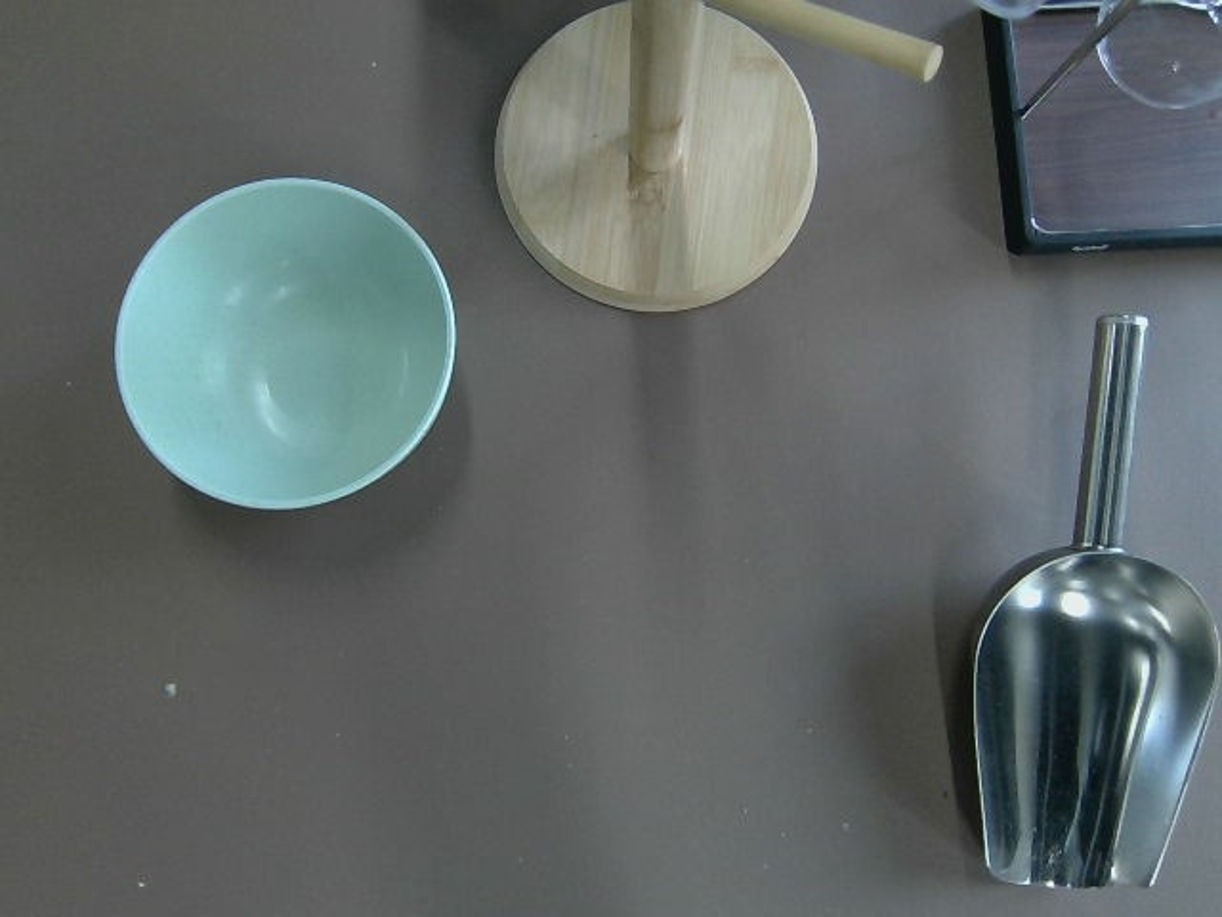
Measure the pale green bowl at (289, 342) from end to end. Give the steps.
Real size ~ 13.4 cm
Endpoints: (130, 421), (438, 267)
Apparent size = sqrt((438 - 130)**2 + (421 - 267)**2) = 344 px
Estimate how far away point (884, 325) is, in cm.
40.9
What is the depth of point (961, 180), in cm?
41.8
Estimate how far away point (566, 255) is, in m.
0.401
